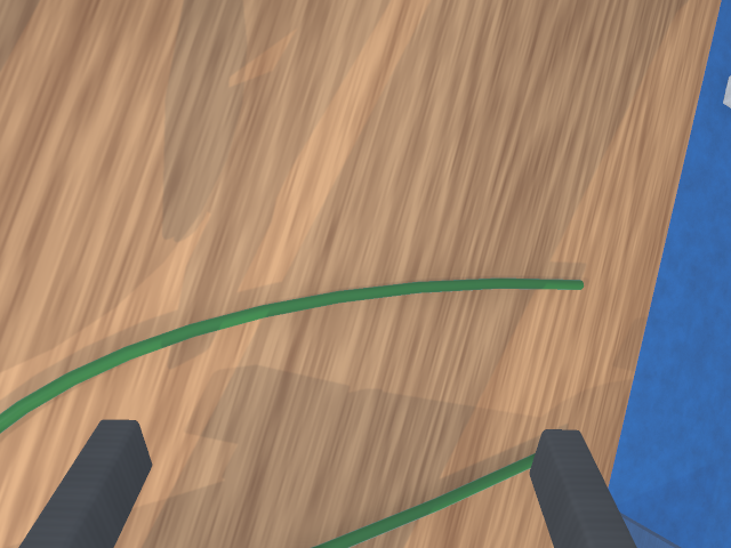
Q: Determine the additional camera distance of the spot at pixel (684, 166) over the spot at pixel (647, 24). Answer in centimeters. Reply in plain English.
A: Taking the spot at pixel (647, 24) as the reference, the spot at pixel (684, 166) is farther away by 120.5 centimetres.
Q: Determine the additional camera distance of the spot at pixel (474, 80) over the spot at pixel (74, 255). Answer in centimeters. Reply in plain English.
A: Taking the spot at pixel (74, 255) as the reference, the spot at pixel (474, 80) is farther away by 3.9 centimetres.
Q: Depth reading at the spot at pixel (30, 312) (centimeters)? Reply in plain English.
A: The distance between the lens and the spot at pixel (30, 312) is 11.2 centimetres.
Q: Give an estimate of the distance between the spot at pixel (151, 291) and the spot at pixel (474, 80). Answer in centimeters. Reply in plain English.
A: The estimated distance from the spot at pixel (474, 80) to the spot at pixel (151, 291) is 12.0 centimetres.
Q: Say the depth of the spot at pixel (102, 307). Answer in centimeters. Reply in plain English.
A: From where the picture was taken, the spot at pixel (102, 307) is about 11.7 centimetres away.
